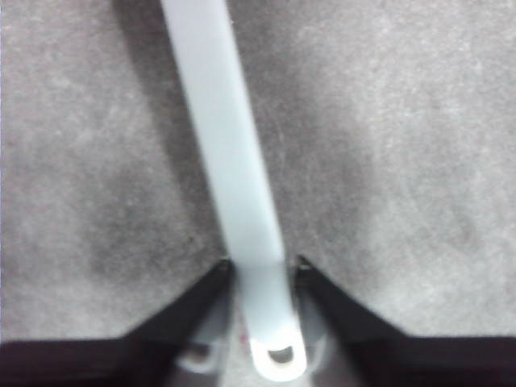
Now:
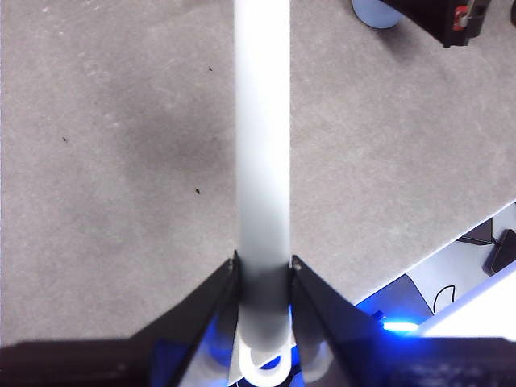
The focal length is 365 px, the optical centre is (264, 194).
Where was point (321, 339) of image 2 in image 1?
on the gripper
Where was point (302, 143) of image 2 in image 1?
[402, 278]
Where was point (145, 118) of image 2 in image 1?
[24, 158]
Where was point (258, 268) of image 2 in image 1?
moved
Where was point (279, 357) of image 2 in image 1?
moved
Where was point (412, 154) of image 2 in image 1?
out of view
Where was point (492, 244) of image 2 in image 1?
out of view
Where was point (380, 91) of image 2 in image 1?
out of view
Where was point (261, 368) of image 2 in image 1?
moved
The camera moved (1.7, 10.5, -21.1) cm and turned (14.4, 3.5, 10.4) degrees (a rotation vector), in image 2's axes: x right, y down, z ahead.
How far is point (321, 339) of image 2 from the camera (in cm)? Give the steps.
Match in image 1: it moves with the camera, so can't triangulate
Estimated depth: about 8.7 cm
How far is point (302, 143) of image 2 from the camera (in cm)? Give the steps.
Match in image 1: (402, 278)
Lens distortion: small
Without the rotation = (402, 278) rotated by (-14.4, -3.5, -10.4) degrees = (410, 352)
Disparity in y = 352 - 143 = 209 px
Pixels from centre = 352 - 194 = 158 px
Depth = (focal length * move down - pixels from centre * move ahead) / disparity = (365 * 10.5 - 158 * (-21.1)) / 209 = (3832.5 - (-3333.8)) / 209 = 7166.3 / 209 = 34.3 cm
